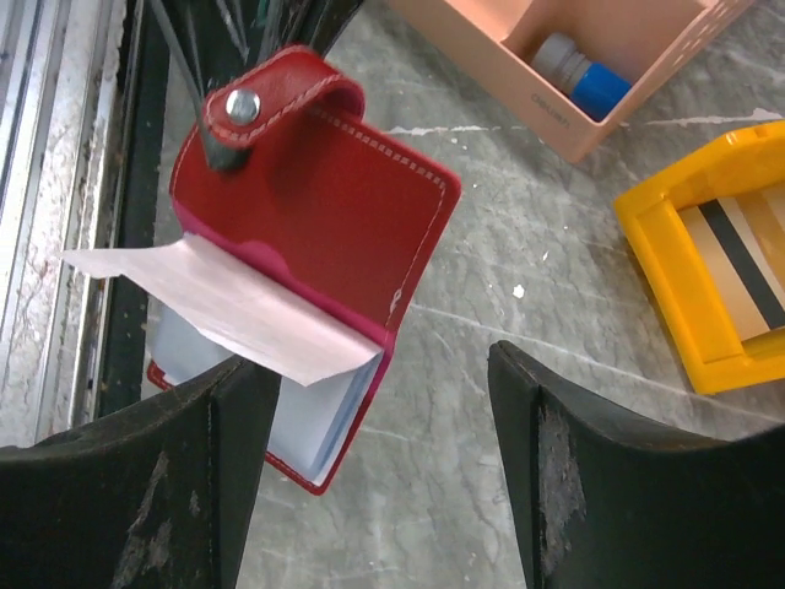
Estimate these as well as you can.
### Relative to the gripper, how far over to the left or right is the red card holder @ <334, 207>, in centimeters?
Roughly 1.8 centimeters to the left for the red card holder @ <334, 207>.

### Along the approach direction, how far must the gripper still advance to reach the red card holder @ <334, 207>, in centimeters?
Around 3.5 centimeters to go.

